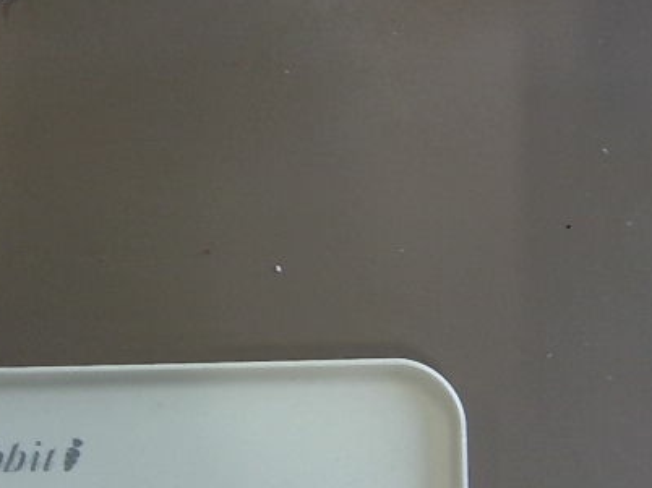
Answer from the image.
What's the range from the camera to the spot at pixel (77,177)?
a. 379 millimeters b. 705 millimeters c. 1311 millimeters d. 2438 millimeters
a
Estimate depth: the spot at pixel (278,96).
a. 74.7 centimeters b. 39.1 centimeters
b
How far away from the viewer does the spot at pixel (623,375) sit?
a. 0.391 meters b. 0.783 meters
a
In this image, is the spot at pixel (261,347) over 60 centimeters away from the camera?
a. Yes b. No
b
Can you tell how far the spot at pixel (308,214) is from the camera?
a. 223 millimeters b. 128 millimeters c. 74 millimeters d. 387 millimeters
d
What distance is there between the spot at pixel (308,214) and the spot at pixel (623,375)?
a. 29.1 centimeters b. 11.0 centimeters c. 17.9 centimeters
c
